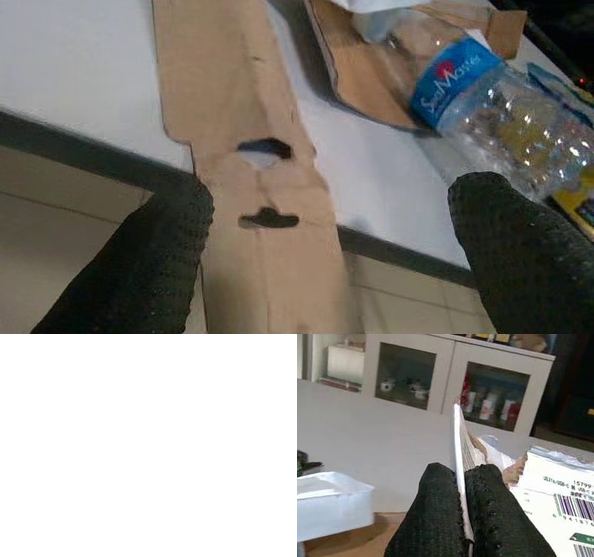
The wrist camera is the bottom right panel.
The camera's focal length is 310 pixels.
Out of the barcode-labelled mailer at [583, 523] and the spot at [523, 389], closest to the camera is the barcode-labelled mailer at [583, 523].
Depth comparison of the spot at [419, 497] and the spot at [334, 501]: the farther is the spot at [334, 501].
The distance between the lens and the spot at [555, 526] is 14 centimetres.
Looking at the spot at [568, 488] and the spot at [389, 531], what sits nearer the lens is the spot at [568, 488].
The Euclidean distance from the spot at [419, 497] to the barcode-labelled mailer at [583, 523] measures 10 centimetres.
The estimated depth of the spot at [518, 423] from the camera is 114 centimetres.
